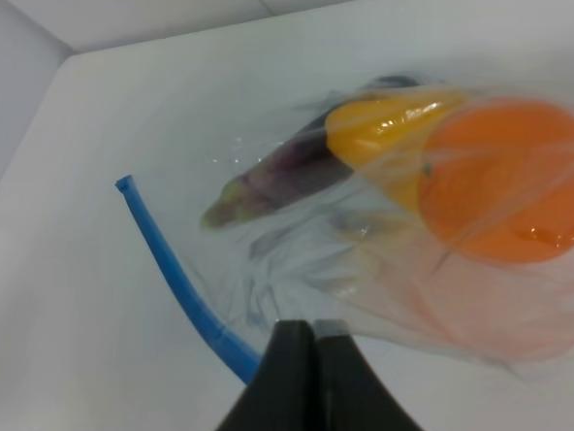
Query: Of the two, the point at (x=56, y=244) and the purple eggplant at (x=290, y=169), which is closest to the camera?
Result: purple eggplant at (x=290, y=169)
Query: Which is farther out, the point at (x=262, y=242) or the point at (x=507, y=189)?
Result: point at (x=262, y=242)
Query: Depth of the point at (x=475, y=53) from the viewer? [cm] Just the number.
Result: 37.4
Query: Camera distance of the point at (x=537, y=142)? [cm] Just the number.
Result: 28.1
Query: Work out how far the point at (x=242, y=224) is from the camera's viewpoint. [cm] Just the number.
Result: 42.5
